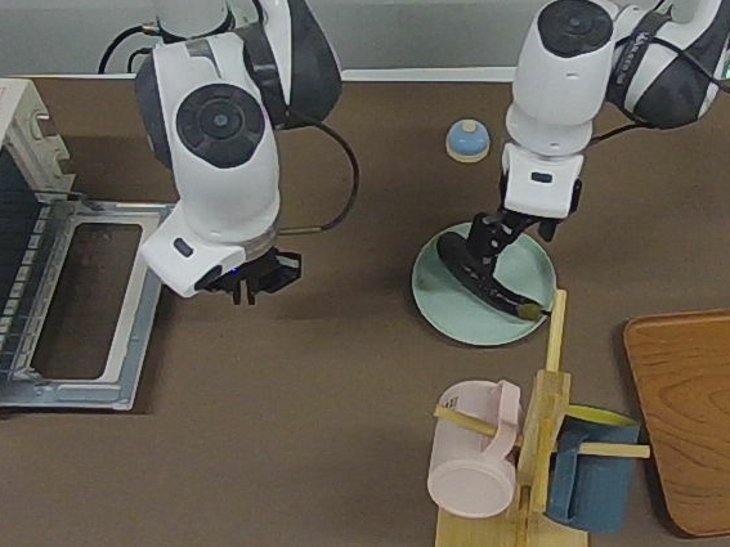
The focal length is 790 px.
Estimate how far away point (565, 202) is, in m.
0.78
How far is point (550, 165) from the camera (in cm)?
78.7
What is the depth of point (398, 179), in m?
1.13
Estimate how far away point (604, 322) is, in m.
1.00
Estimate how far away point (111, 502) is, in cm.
86.0
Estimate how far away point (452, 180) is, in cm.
113.3
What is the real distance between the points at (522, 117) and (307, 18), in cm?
21.9
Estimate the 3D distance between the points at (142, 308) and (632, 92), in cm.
62.7
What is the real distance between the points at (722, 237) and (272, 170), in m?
0.67
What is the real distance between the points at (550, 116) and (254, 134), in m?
0.28
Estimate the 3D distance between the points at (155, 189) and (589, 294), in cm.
61.4
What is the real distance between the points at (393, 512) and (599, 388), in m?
0.28
